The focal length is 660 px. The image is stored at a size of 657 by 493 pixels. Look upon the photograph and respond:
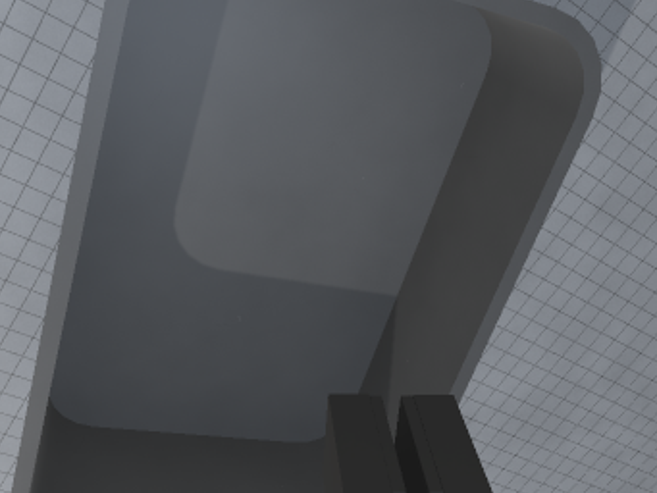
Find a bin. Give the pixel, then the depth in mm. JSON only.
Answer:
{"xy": [280, 226], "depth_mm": 282}

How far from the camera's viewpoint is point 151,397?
12.12 inches

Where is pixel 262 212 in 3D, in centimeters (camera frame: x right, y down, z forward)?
(-2.8, -1.5, 27.6)

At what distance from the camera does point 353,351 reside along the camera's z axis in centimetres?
32.6

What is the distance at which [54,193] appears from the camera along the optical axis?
250mm

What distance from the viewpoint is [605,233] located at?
337mm

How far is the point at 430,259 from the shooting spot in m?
0.294

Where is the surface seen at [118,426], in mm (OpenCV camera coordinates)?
(-99, 84, 311)

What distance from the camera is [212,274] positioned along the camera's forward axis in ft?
0.933

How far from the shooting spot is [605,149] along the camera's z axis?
312 mm

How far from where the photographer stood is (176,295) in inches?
11.21
